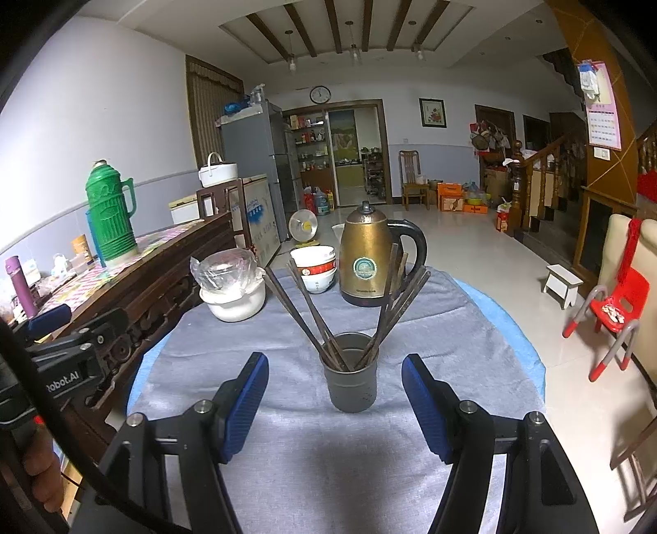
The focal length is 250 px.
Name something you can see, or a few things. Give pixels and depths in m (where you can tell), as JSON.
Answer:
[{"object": "plastic-wrapped lid", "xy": [234, 288], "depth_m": 0.550}, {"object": "dark grey cup", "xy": [351, 382], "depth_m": 0.313}, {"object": "white stool", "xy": [565, 284]}, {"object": "red chair", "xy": [616, 304]}, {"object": "grey cloth", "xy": [288, 452], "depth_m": 0.300}, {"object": "brass kettle", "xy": [368, 263], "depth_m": 0.547}]

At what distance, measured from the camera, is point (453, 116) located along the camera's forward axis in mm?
3491

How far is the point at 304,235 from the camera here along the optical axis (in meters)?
2.679

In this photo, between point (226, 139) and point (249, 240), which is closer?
point (249, 240)

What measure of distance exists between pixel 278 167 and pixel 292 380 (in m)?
2.845

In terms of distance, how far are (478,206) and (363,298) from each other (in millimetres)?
4077

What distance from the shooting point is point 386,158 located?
406.1 centimetres

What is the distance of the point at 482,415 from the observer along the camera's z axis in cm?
7.2

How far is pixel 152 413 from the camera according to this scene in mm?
351

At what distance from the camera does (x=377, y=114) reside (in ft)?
12.085

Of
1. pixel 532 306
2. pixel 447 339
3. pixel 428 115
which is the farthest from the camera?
pixel 428 115

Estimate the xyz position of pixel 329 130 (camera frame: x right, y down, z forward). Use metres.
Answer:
(-0.066, -2.911, 3.979)

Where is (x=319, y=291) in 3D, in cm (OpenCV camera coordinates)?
(-3.4, 0.5, 66.5)

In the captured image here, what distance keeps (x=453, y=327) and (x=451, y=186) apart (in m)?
3.995

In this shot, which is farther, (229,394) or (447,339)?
(447,339)

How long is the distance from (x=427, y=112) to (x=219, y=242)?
4558mm

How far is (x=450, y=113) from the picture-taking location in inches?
136.55

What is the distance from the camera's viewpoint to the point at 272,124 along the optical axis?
97.07 inches
